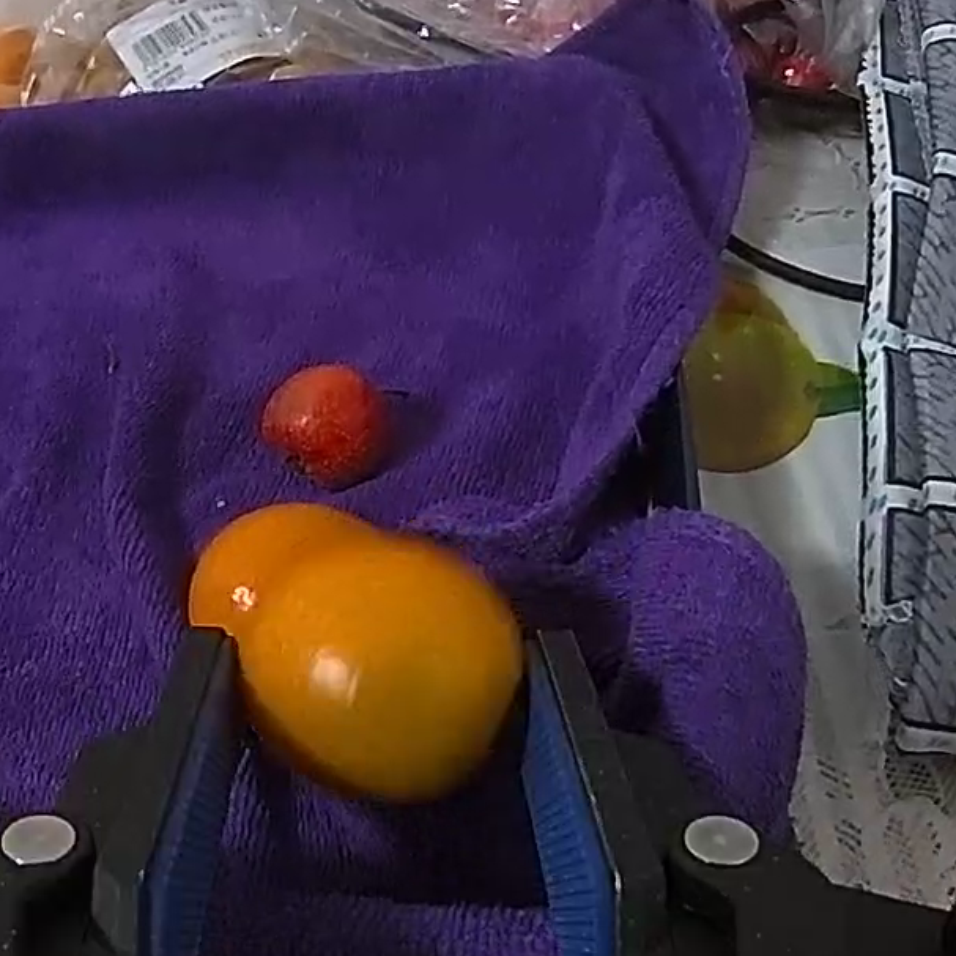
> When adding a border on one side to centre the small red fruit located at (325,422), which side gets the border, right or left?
left
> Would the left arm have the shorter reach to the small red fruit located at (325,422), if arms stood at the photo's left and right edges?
yes
